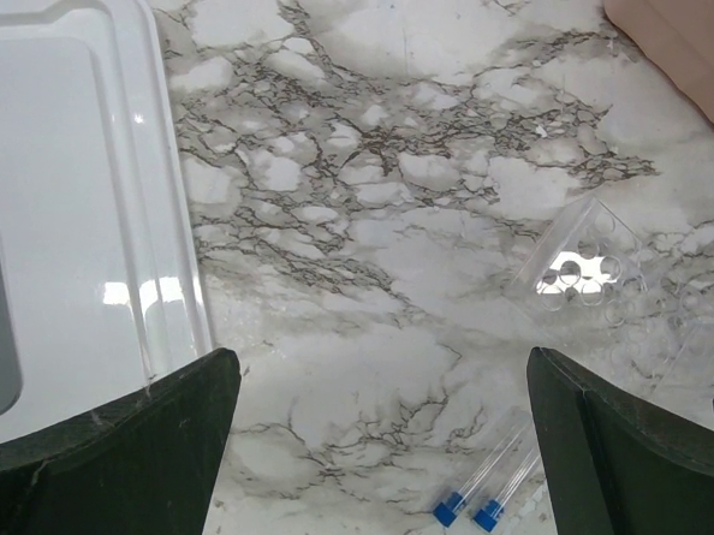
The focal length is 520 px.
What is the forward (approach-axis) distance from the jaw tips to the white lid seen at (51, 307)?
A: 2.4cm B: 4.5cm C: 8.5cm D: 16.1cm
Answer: C
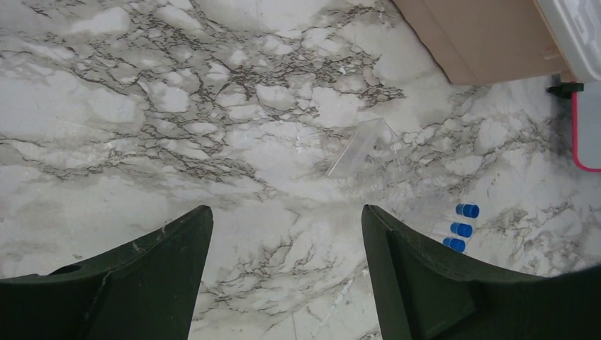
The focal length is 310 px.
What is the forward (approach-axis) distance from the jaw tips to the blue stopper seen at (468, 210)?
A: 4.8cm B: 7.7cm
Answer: B
